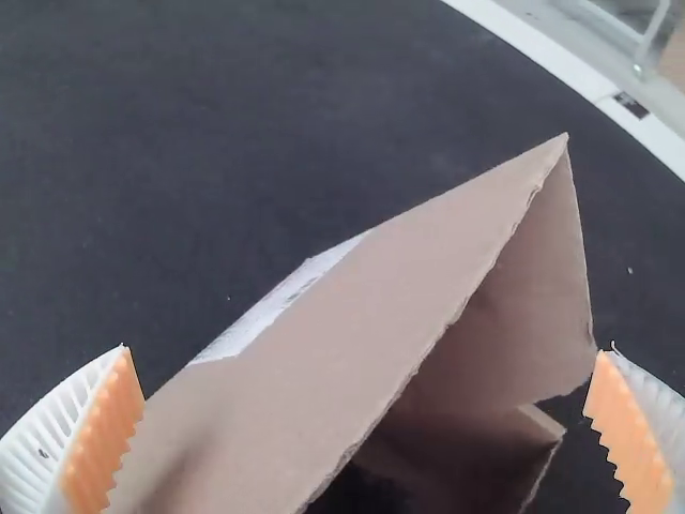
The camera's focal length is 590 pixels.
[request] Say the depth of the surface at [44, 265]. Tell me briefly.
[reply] 305 mm.
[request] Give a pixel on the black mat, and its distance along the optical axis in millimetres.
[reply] [215, 129], 418 mm
